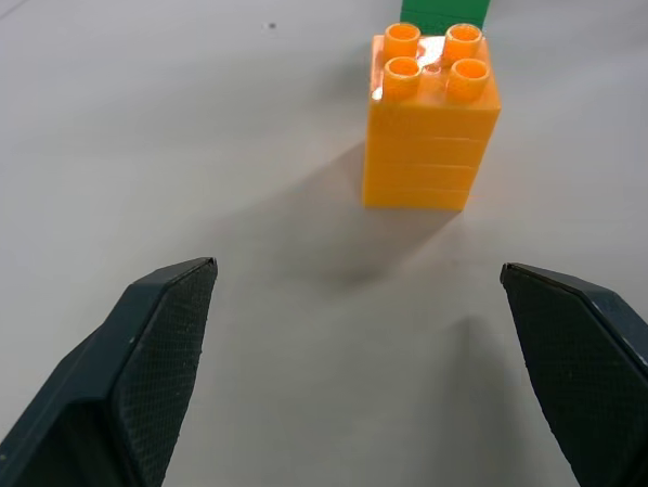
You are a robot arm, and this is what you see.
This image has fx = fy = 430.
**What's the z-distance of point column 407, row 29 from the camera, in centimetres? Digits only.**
11.7

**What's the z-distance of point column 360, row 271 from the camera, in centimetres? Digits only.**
12.2

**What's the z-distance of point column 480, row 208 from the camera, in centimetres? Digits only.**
13.3

